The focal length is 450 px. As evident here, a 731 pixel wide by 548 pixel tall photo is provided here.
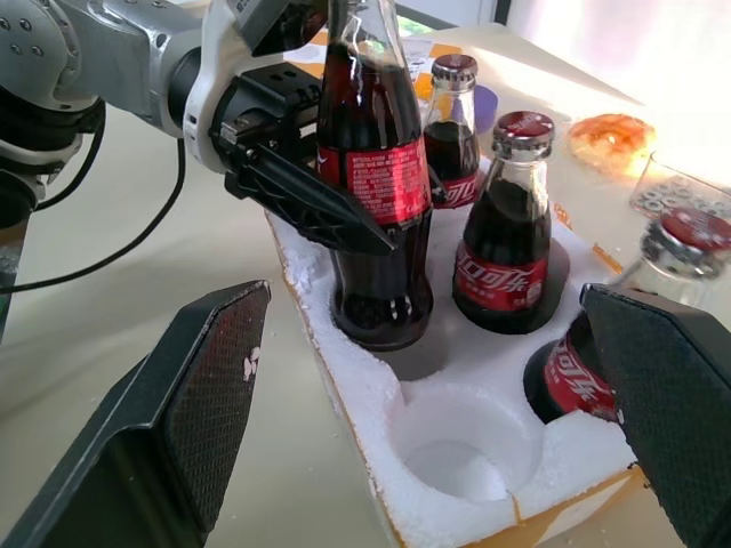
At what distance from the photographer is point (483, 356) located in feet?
0.803

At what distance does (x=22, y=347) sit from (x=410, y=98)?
36.2cm

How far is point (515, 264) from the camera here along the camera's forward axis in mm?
235

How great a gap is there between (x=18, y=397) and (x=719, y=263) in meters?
0.422

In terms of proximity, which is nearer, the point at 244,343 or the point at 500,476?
the point at 244,343

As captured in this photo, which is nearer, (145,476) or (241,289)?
(145,476)

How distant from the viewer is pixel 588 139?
1.708ft

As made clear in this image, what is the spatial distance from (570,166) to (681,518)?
0.520 m

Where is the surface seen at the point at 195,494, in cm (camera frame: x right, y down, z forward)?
(-2.4, 3.2, 6.4)

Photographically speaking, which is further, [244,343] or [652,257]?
[652,257]

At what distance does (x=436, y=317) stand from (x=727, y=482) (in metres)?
0.203

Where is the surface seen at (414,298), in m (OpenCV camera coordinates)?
(0.028, 0.014, 0.233)

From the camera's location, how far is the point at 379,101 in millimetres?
174

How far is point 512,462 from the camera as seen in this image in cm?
20.1

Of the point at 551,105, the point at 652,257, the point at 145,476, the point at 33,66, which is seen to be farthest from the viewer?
the point at 551,105

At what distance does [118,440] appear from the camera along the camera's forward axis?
0.181 ft

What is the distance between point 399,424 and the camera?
8.52 inches

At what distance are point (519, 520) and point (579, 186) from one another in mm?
422

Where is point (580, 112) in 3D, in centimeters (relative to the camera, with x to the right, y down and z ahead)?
(31.3, -22.5, 63.3)

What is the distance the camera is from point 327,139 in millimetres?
183

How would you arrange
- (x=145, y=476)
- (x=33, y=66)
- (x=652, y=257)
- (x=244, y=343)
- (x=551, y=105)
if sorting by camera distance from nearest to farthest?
1. (x=145, y=476)
2. (x=244, y=343)
3. (x=652, y=257)
4. (x=33, y=66)
5. (x=551, y=105)

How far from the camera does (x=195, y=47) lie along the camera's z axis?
0.212m

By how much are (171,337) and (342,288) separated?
0.549 ft
